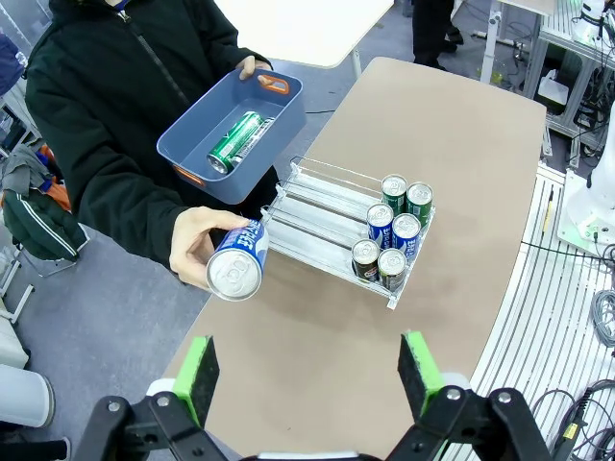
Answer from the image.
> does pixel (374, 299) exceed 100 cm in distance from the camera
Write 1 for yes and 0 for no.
0
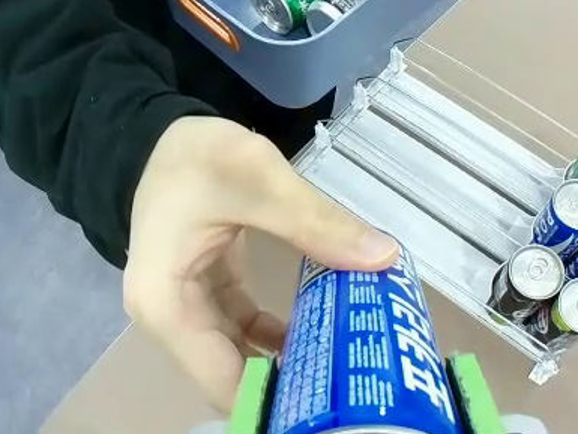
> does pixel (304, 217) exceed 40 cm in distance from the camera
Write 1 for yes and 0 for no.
0
